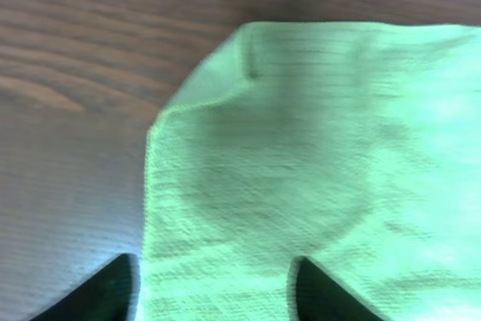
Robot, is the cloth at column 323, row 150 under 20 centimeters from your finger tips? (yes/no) yes
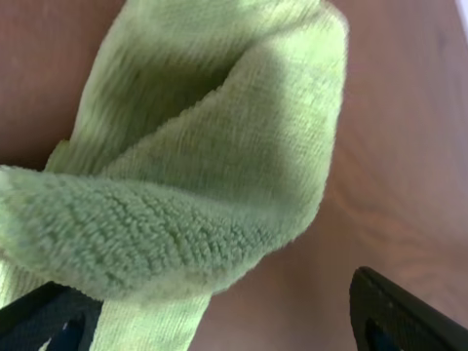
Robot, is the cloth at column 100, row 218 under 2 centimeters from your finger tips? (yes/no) no
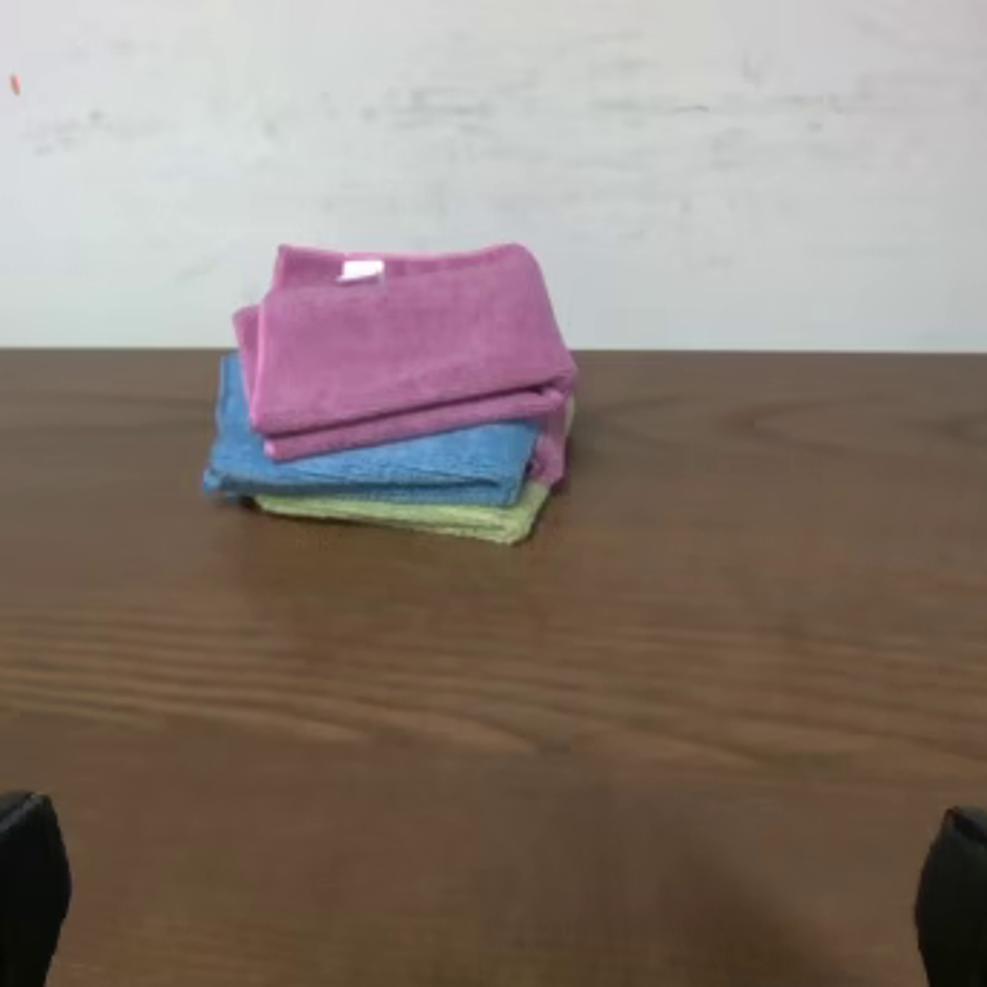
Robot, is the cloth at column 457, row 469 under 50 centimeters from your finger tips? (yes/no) yes
